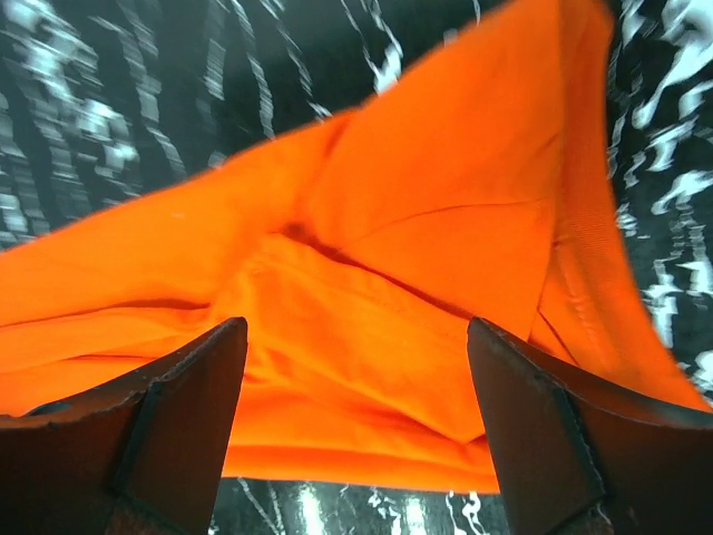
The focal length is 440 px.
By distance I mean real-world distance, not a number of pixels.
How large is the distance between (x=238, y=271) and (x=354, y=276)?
0.224 ft

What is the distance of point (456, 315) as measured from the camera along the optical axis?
217mm

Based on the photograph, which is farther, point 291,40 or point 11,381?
point 11,381

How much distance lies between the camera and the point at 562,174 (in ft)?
0.625

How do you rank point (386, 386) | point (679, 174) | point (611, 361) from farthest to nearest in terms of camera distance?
point (386, 386)
point (611, 361)
point (679, 174)

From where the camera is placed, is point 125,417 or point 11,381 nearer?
point 125,417

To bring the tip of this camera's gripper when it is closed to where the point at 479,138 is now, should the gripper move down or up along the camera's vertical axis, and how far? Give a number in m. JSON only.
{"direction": "up", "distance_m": 0.078}

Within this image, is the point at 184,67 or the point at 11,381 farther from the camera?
the point at 11,381

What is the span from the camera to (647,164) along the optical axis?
0.180m

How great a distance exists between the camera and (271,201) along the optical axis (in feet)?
0.769

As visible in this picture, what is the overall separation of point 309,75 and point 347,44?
0.024m

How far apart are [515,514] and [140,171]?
27.0cm

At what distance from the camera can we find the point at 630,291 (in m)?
0.192

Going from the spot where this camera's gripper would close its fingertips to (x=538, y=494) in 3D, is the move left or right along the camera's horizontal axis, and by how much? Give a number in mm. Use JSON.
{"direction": "right", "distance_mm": 40}

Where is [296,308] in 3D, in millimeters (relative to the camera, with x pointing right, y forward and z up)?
(-35, 238, -20)

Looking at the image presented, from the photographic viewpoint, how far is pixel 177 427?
94 millimetres

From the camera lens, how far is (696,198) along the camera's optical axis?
0.177m

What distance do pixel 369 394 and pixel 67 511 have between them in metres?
0.183

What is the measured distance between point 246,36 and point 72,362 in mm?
265

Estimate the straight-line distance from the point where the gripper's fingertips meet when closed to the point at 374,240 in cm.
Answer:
8.5

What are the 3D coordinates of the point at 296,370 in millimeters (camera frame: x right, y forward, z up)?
(-37, 249, -56)

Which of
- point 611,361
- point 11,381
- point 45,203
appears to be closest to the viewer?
point 611,361

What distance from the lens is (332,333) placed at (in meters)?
0.237

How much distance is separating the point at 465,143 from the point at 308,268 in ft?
0.324

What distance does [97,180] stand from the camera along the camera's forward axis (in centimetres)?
28.4

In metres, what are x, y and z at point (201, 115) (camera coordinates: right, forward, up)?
(-0.091, 0.247, 0.089)

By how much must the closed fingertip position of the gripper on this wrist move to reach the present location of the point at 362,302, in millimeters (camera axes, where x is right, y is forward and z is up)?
(3, 79, 4)
